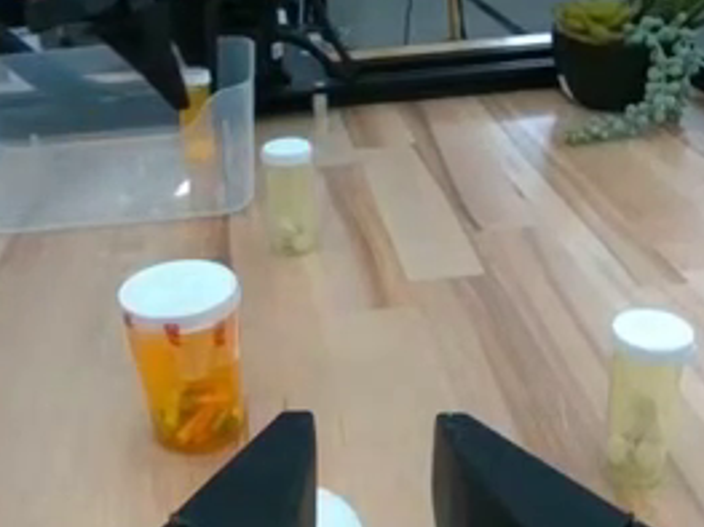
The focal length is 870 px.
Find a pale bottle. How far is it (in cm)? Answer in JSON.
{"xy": [649, 391], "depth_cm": 29.7}
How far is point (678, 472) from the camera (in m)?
0.322
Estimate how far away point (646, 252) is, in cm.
47.3
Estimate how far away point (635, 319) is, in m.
0.301
